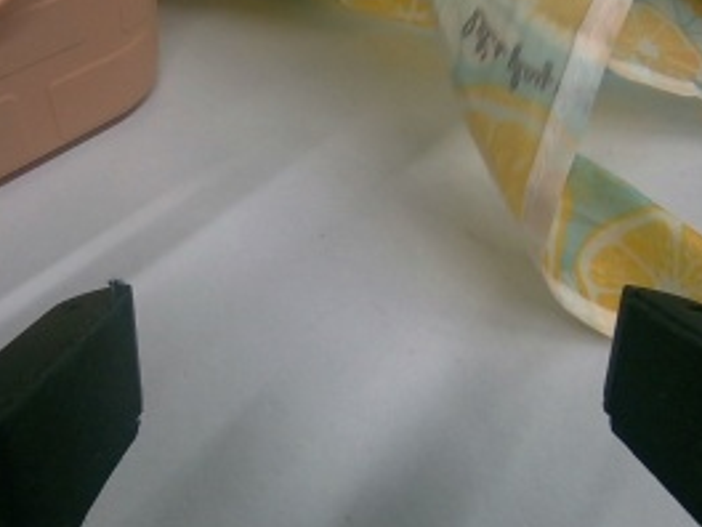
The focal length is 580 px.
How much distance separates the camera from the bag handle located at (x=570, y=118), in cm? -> About 14.1 cm from the camera.
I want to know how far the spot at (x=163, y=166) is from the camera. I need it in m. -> 0.163 m or so.
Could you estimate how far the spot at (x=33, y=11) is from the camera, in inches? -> 4.8 in or so.
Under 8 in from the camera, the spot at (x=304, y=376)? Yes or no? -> Yes.
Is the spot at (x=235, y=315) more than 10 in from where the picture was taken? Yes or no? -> No.
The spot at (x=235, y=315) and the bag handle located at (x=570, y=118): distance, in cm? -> Somewhere around 9.4 cm.
